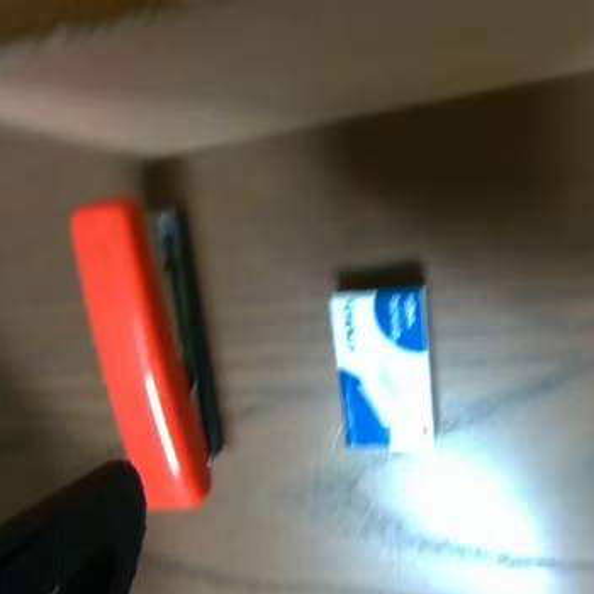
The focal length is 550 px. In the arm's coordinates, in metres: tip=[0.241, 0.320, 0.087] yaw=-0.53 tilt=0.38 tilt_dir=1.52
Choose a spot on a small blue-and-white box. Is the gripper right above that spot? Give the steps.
Small blue-and-white box: pixel (386, 365)
Where the gripper would land: (419, 389)
Offset right in the picture ~ -0.011 m
Offset up in the picture ~ 0.007 m
Picture right, in the arm's axes = (cos(yaw), sin(yaw)) = (cos(-0.53), sin(-0.53)) = (0.863, -0.506)
Picture up, in the arm's axes = (-sin(yaw), cos(yaw)) = (0.506, 0.863)
Move = offset right * picture right + offset up * picture up = -0.011 * (0.863, -0.506) + 0.007 * (0.506, 0.863) = (-0.006, 0.012) m
Goal = tip + move = (0.241, 0.320) + (-0.006, 0.012) = (0.235, 0.332) m
Length of the move = sqrt((-0.006)**2 + 0.012**2) = 0.013 m
Lined up (within 0.02 m)? 0.013 < 0.02, so yes
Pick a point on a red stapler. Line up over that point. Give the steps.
Red stapler: pixel (140, 348)
Where the gripper would land: (419, 389)
Offset right in the picture ~ -0.083 m
Offset up in the picture ~ 0.013 m
Picture right, in the arm's axes = (cos(yaw), sin(yaw)) = (cos(-0.53), sin(-0.53)) = (0.863, -0.506)
Picture up, in the arm's axes = (-sin(yaw), cos(yaw)) = (0.506, 0.863)
Move = offset right * picture right + offset up * picture up = -0.083 * (0.863, -0.506) + 0.013 * (0.506, 0.863) = (-0.065, 0.053) m
Goal = tip + move = (0.241, 0.320) + (-0.065, 0.053) = (0.176, 0.373) m
Length of the move = sqrt((-0.065)**2 + 0.053**2) = 0.084 m
Lined up before moving (within 0.02 m)? 0.084 >= 0.02, so no
